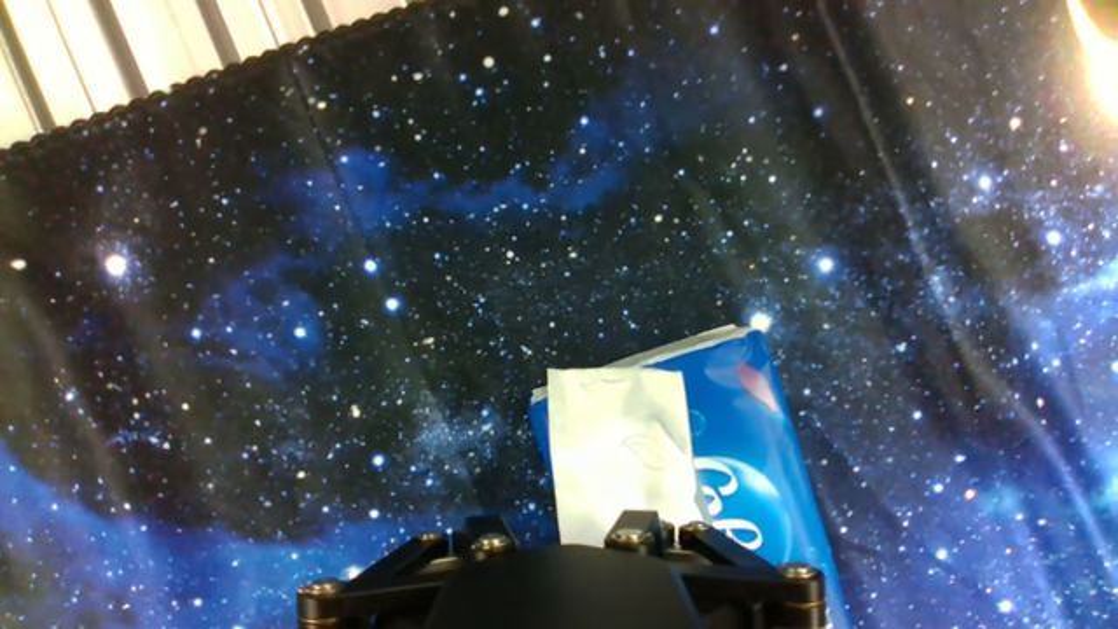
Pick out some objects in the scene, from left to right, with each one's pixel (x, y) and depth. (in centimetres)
white paper packet: [619, 439]; 28.7 cm
blue tissue pack: [753, 479]; 29.4 cm

